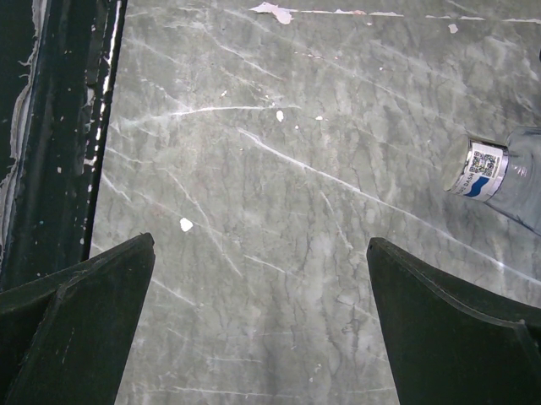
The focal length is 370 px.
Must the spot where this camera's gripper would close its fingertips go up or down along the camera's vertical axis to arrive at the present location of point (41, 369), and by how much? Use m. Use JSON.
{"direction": "down", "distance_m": 0.019}

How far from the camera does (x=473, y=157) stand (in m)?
0.189

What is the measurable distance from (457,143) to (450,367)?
16.4 cm

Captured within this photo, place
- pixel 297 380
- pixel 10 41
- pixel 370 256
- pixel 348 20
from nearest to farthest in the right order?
1. pixel 370 256
2. pixel 297 380
3. pixel 348 20
4. pixel 10 41

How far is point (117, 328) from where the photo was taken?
4.67 inches

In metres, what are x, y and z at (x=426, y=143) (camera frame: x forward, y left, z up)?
(0.261, -0.111, 0.042)

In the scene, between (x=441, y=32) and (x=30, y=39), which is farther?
(x=30, y=39)

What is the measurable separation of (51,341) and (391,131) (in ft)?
0.792

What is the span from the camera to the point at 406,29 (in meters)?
0.270

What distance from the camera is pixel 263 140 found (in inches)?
10.73

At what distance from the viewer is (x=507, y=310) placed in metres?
0.074

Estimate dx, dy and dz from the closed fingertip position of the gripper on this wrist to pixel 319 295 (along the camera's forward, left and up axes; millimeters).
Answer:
(108, -40, -48)

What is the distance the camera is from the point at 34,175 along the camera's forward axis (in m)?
0.286

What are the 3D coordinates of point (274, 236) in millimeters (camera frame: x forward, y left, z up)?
(265, -3, -25)

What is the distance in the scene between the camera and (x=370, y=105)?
0.877 feet

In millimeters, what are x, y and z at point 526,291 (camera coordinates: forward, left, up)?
(245, -173, -60)

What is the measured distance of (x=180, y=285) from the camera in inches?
10.55

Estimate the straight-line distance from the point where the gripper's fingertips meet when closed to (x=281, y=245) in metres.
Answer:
0.116

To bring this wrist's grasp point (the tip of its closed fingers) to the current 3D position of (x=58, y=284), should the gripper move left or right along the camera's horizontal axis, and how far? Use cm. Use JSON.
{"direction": "left", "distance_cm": 4.9}

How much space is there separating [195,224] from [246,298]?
2.58 inches

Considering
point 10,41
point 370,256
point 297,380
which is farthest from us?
point 10,41

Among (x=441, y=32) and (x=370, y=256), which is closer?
(x=370, y=256)

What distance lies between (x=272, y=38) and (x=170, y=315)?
221 mm

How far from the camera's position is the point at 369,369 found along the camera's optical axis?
250 mm

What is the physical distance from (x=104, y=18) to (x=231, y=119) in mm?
138

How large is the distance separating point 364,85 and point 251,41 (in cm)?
9.3

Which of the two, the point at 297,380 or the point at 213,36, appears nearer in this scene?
the point at 297,380
